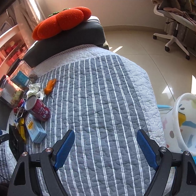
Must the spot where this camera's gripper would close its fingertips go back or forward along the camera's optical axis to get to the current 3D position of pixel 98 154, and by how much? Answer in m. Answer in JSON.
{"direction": "forward", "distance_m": 0.068}

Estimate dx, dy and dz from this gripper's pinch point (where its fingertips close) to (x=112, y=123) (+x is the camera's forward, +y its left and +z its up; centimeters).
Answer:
(10.2, -2.5, -1.8)

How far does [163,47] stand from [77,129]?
1.247 metres

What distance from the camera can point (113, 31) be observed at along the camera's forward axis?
3.748 feet

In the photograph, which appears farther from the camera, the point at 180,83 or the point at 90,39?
the point at 180,83

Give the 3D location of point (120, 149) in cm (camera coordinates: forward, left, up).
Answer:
(18.9, -5.2, -12.1)

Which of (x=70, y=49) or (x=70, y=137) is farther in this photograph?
(x=70, y=49)

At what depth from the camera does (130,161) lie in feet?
0.550

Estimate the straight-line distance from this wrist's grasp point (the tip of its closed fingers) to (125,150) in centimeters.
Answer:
10.9

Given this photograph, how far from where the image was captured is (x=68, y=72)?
34.7 centimetres

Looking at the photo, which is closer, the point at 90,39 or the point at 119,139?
the point at 119,139

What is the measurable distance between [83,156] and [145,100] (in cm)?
22.3

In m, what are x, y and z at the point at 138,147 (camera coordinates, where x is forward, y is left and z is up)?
(0.182, -0.093, -0.115)

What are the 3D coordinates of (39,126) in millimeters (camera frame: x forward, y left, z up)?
(239, 184, -84)

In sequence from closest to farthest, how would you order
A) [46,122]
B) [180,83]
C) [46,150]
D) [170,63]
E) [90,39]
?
[46,150]
[46,122]
[90,39]
[180,83]
[170,63]

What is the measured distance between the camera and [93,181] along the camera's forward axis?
158 millimetres

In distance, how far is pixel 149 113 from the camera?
0.216m

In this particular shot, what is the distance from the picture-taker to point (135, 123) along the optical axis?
21.5 cm

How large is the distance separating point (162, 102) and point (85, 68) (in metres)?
0.503

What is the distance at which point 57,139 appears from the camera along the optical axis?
22.9 cm

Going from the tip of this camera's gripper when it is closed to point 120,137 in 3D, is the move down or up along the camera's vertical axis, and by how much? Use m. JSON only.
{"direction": "down", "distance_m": 0.048}

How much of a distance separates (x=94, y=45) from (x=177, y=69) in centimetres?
77.3

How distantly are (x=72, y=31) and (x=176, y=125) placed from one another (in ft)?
1.881

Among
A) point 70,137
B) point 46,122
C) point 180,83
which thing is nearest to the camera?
point 70,137

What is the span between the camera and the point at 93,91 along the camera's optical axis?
28.6cm

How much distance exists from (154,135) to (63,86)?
1.085ft

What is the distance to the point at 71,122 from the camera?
249 mm
